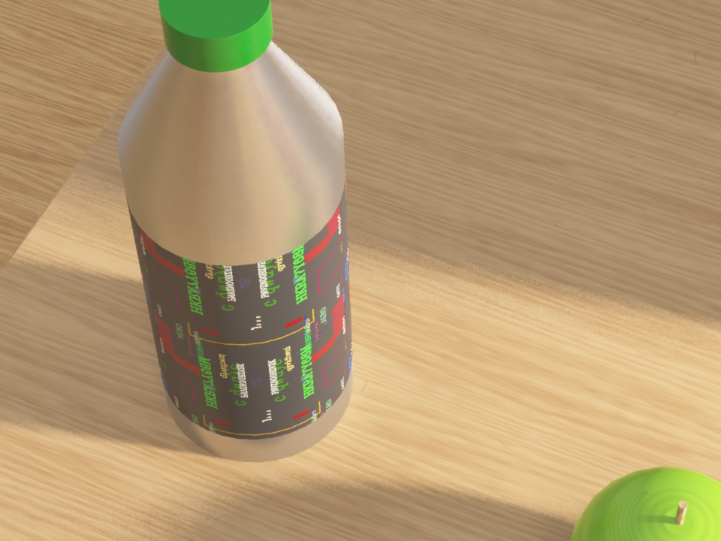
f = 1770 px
[request] How far is the bottle located at (241, 234) to the spot at (629, 506)?
(A) 22 cm (B) 14 cm (C) 9 cm
[reply] (B) 14 cm
[request] Tell me if the bottle located at (241, 234) is nearer to the camera than 80 cm.
(A) Yes (B) No
[reply] (A) Yes
[request] Need depth of the spot at (629, 506) from the camera.
(A) 53 cm (B) 27 cm
[reply] (A) 53 cm
